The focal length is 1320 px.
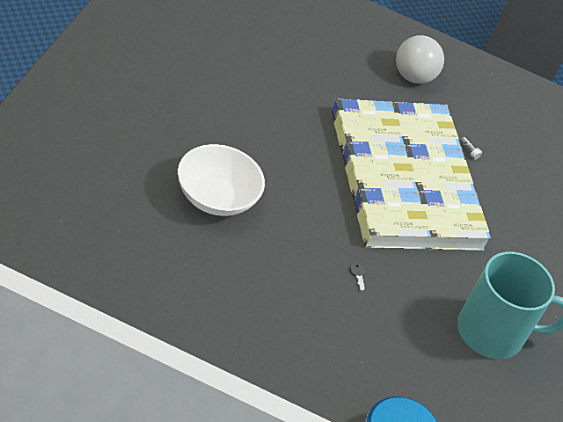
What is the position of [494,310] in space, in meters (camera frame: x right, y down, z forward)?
(0.243, 0.114, 1.506)

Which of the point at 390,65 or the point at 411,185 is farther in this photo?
the point at 390,65

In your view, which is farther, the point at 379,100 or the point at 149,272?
the point at 379,100

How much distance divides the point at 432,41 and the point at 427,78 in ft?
0.17

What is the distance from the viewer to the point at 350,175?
169.0cm

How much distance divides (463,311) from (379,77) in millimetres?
418

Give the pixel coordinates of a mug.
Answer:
[500, 318]

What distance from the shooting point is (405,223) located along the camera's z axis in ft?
5.37

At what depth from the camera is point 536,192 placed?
69.50 inches

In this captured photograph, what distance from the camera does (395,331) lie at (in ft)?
5.09

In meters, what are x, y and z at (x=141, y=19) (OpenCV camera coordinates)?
(-0.192, -0.262, 1.808)

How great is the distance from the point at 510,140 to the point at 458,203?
189mm

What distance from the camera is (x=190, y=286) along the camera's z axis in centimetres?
152.7

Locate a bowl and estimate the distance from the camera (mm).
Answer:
[220,179], 1641 mm

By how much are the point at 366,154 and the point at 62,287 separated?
44.6 centimetres

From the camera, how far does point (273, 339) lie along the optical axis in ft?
4.93

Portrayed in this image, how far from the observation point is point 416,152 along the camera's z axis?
172.5 cm

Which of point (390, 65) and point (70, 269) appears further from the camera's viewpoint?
point (390, 65)

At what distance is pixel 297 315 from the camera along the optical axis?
153.5 centimetres
